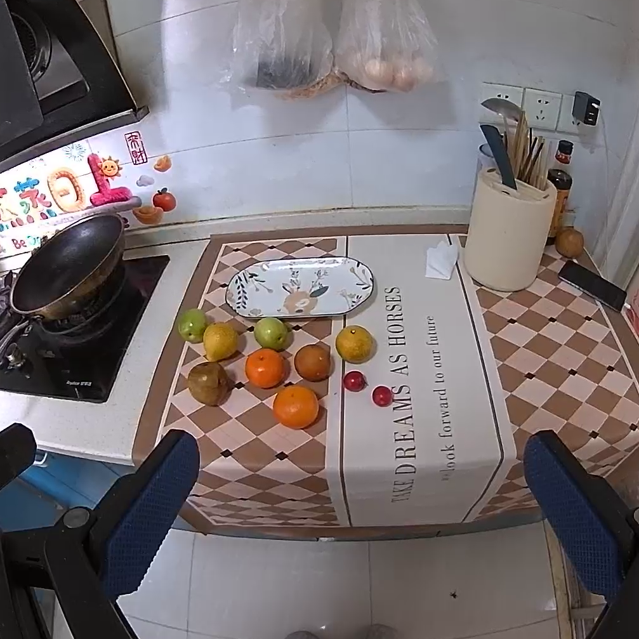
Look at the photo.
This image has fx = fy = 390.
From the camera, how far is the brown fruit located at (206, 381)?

54.1 centimeters

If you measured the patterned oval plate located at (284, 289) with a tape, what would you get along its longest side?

27.8 centimeters

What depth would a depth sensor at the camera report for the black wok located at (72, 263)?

72.1 centimeters

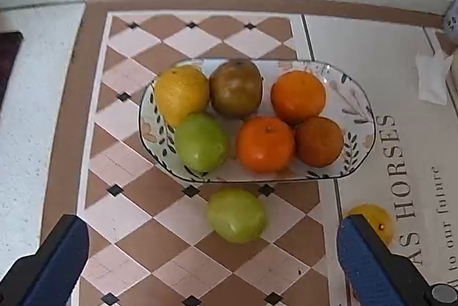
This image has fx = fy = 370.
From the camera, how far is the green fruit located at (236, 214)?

33.3 centimeters

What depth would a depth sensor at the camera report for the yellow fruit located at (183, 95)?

37.6 centimeters

